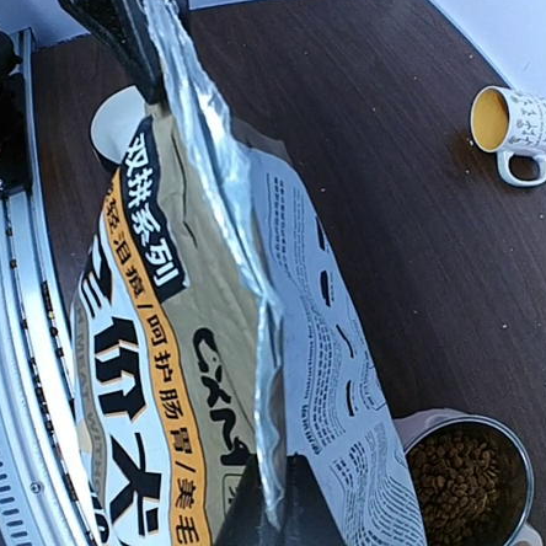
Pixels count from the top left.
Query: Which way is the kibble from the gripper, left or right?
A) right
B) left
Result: A)
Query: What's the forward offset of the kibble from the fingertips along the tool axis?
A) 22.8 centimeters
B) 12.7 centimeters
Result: B)
